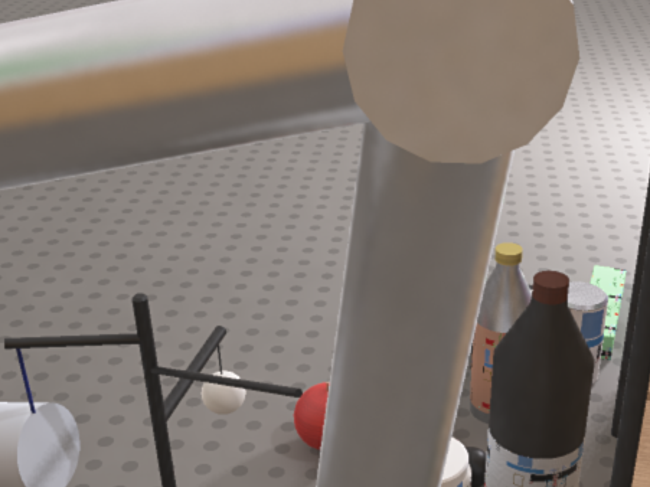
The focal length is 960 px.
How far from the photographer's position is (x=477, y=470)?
0.984 m

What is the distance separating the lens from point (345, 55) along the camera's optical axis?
1.210 ft

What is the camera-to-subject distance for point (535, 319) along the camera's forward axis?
30.92 inches

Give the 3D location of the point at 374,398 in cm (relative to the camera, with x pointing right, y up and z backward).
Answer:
(2.4, -7.5, -45.9)

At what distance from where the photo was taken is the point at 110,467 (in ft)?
3.510

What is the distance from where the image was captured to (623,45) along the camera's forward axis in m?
2.527

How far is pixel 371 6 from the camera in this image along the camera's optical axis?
1.179ft

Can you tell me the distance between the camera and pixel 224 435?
1111 mm

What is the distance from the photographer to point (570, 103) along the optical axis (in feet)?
6.970

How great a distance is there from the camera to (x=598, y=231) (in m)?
1.553
